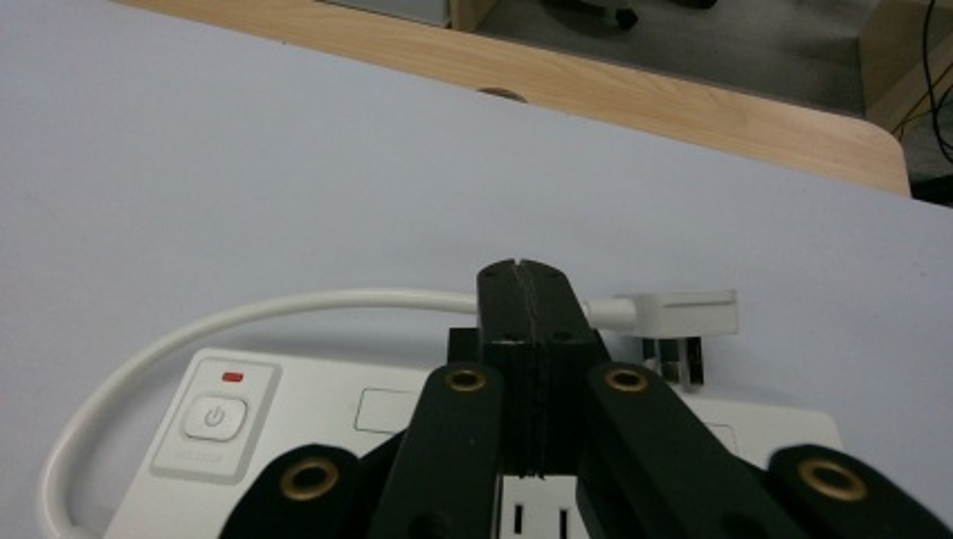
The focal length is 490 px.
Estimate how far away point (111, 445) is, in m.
0.172
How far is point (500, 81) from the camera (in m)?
0.347
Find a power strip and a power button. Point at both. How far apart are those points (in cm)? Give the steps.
Power strip: at (259, 403), depth ≈ 15.5 cm
Power button: at (216, 412), depth ≈ 15.3 cm
Offset in the image plane ≈ 1.3 cm
Depth offset = 15.5 - 15.3 = 0.2 cm
Distance = √(offset in the image plane² + depth offset²) = √(1.3² + 0.2²) = 1.3 cm
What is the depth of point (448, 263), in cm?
22.2
